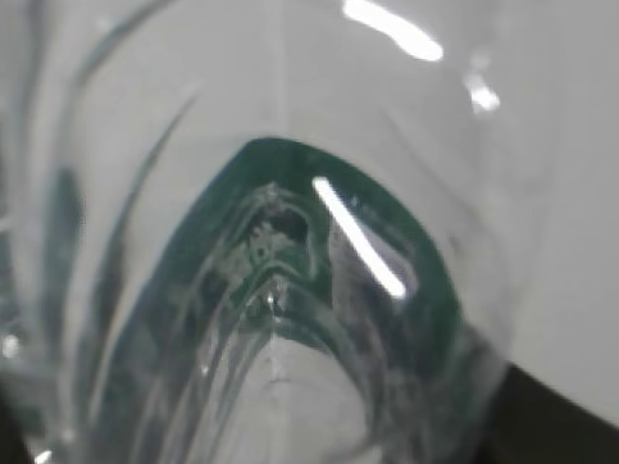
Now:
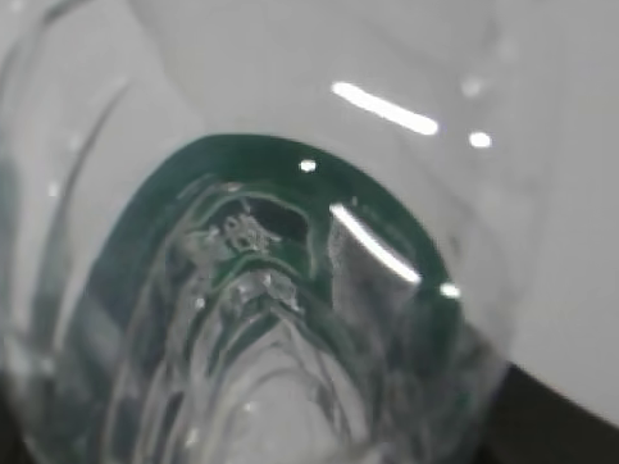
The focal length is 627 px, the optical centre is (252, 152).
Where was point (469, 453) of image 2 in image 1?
on the gripper
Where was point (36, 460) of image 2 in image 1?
on the gripper
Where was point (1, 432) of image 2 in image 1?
on the gripper
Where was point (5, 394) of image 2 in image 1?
on the gripper
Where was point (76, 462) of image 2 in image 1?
on the gripper
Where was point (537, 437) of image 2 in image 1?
on the gripper
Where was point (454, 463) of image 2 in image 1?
on the gripper
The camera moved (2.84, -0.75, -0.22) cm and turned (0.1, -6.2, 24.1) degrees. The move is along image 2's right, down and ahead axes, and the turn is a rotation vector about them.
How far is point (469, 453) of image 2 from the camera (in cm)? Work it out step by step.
In image 1: it moves with the camera, so can't triangulate
Estimated depth ≈ 6.7 cm
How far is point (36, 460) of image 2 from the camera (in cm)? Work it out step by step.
In image 1: it moves with the camera, so can't triangulate
Estimated depth ≈ 6.3 cm
